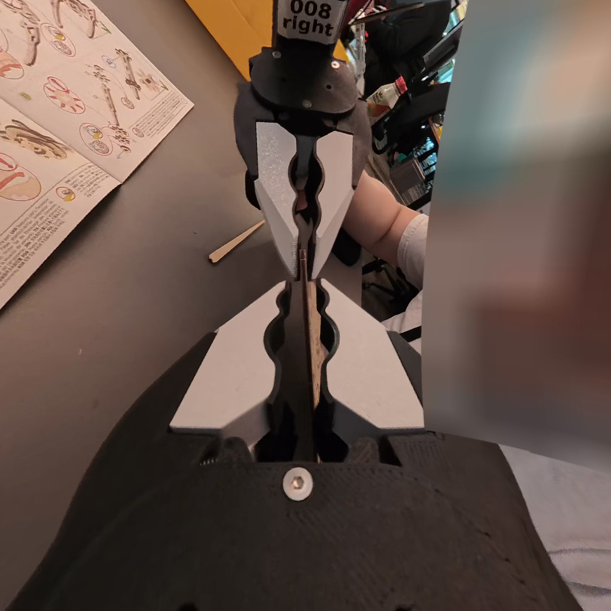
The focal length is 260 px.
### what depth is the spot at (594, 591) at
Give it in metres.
0.184

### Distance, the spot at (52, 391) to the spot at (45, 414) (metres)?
0.012

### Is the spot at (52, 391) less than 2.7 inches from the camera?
no

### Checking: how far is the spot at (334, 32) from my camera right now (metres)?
0.165

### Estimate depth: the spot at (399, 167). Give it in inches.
157.3

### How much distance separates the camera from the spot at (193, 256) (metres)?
0.231

